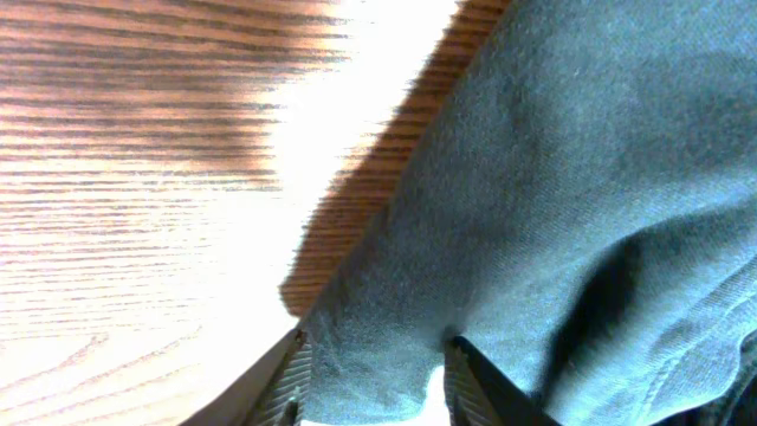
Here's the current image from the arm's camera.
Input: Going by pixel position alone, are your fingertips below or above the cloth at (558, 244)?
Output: below
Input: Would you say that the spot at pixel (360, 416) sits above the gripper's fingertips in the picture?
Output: no
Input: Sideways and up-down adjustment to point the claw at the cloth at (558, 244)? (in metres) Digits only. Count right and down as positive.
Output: +0.050, -0.018
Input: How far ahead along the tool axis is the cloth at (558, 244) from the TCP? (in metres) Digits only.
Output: 0.021
